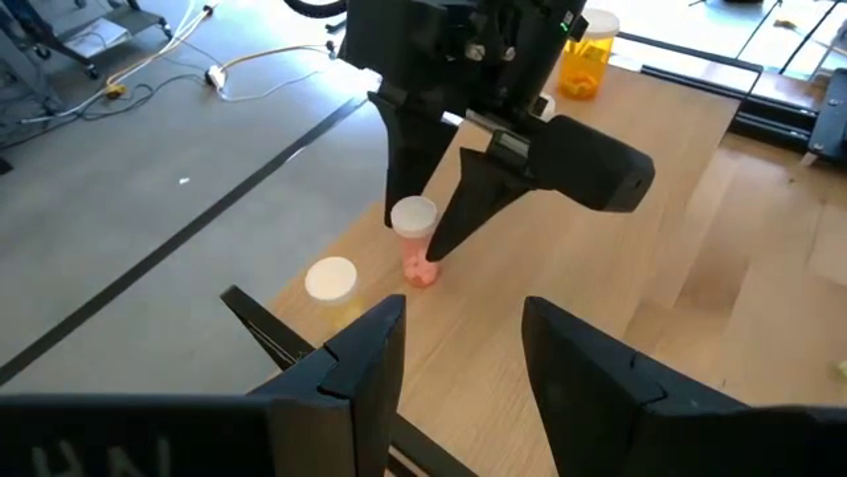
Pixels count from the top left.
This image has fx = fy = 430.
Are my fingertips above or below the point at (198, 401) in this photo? above
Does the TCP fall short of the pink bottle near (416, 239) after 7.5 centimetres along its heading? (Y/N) Y
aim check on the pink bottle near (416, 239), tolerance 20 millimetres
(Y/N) N
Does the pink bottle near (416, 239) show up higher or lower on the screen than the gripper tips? higher
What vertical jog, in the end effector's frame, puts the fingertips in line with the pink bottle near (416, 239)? 2.8 centimetres down
